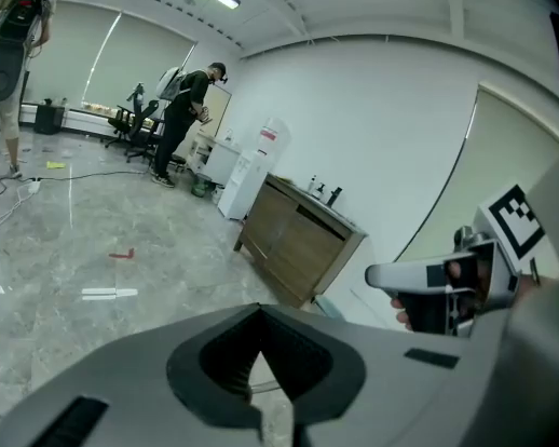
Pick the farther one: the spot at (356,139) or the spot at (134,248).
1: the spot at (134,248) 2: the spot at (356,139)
2: the spot at (356,139)
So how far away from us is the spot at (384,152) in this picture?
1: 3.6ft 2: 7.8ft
1: 3.6ft
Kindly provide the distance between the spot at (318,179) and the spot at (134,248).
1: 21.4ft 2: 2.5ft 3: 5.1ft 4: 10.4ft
3: 5.1ft
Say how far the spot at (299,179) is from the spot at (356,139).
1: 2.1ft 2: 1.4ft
1: 2.1ft
